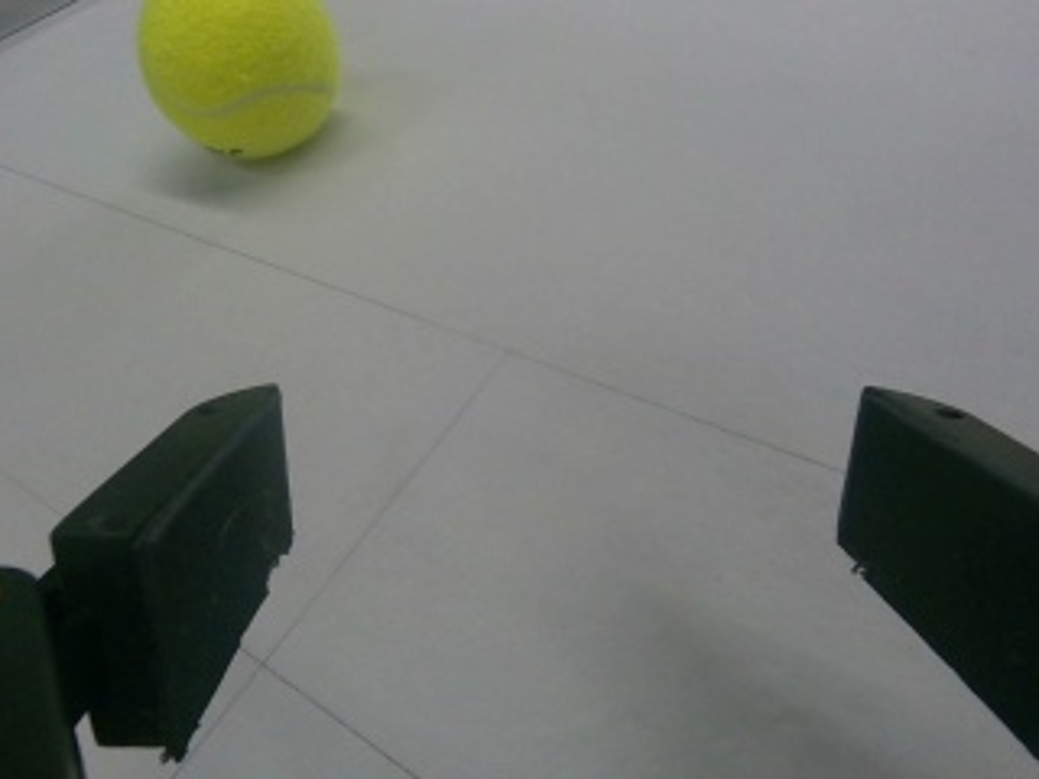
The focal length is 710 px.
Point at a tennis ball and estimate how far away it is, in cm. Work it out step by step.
Position in the image: (238, 56)
Endpoints: (144, 79), (336, 79)
Span in the image = 336 - 144 = 192 px
Real span: about 6.1 cm
Depth = focal length * real span / span in the image = 710 * 6.1 / 192 = 22.6 cm
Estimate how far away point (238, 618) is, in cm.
8.2
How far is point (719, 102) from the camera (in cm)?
24.6
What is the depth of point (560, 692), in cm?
12.8
